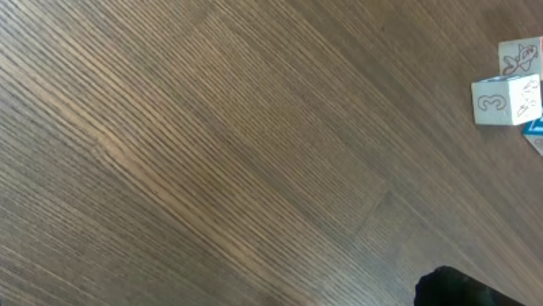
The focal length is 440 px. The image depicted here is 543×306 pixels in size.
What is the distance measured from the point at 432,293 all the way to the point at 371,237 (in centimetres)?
20.5

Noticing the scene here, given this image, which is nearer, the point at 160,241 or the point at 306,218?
the point at 160,241

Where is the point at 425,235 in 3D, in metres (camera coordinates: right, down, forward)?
(0.105, 0.057, 0.324)

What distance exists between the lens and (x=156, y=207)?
0.228 metres

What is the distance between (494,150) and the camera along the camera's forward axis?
0.351 meters

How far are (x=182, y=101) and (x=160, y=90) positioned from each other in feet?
0.043

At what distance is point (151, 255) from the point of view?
0.229 m

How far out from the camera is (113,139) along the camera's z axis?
8.43 inches

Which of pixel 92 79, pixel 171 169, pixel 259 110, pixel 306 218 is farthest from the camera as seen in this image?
pixel 306 218

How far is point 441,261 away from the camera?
1.094 ft

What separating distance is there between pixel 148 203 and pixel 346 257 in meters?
0.135

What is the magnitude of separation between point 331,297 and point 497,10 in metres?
0.240

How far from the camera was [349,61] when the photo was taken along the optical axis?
0.920 ft

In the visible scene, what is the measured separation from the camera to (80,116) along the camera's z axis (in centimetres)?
20.6

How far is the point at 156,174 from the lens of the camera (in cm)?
22.7

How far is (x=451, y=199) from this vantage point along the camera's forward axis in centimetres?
33.3

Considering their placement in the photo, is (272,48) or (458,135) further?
(458,135)

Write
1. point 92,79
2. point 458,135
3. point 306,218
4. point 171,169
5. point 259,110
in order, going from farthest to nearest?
point 458,135 > point 306,218 > point 259,110 > point 171,169 > point 92,79

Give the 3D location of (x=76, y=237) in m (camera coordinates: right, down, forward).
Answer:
(-0.096, 0.042, 0.210)

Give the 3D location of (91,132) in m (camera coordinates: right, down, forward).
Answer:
(-0.089, -0.010, 0.209)

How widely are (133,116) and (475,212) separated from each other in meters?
0.261

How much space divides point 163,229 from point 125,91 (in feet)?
0.246

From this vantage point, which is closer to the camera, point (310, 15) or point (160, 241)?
point (160, 241)
